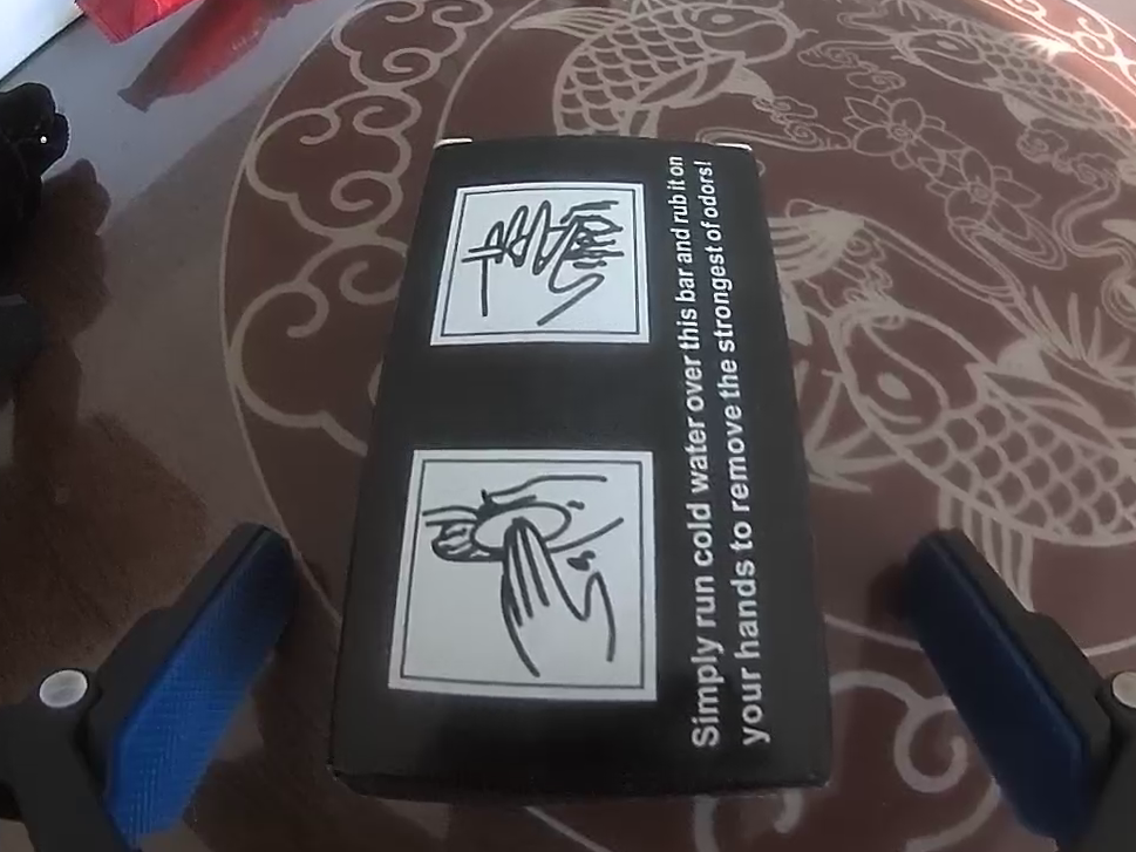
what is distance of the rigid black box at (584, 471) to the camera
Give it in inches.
3.4 inches
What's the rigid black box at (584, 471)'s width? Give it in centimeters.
5.5 centimeters
